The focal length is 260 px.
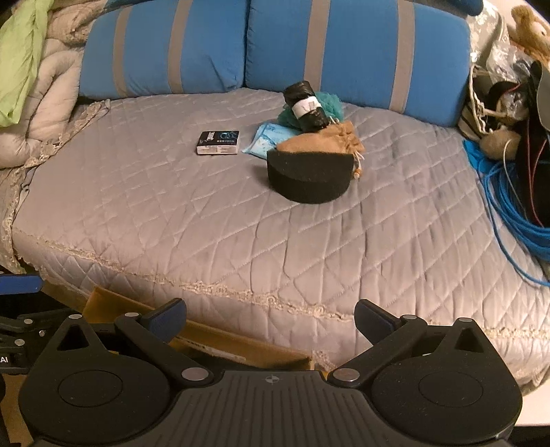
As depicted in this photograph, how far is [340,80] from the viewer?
0.505 metres

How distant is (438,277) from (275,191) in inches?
9.62

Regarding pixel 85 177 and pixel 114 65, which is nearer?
pixel 85 177

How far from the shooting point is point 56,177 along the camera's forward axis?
40.8 centimetres

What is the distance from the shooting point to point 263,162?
0.398 meters

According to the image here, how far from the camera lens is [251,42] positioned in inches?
19.95

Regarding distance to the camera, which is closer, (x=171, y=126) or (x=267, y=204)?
(x=267, y=204)

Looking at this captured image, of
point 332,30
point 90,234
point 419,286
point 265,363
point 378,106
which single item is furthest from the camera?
point 378,106

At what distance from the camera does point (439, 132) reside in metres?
0.478

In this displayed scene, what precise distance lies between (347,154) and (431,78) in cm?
38.4

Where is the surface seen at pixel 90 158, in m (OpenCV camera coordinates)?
(-0.395, -0.174, 0.439)

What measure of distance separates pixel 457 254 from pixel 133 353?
360 millimetres

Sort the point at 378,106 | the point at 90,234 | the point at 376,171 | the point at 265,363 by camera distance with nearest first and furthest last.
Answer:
the point at 265,363 < the point at 90,234 < the point at 376,171 < the point at 378,106

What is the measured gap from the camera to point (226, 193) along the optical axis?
0.352 meters

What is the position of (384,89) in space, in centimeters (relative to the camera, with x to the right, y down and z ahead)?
(26.2, -34.6, 48.6)

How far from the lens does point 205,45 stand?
510mm

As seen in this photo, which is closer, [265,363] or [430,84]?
[265,363]

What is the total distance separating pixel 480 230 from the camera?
11.92 inches

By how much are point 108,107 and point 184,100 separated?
0.279 m

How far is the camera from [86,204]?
0.351 metres

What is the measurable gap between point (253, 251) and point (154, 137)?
1.175 feet

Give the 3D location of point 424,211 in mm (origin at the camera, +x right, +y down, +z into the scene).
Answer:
(219, -38, 324)

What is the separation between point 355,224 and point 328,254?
5.9cm
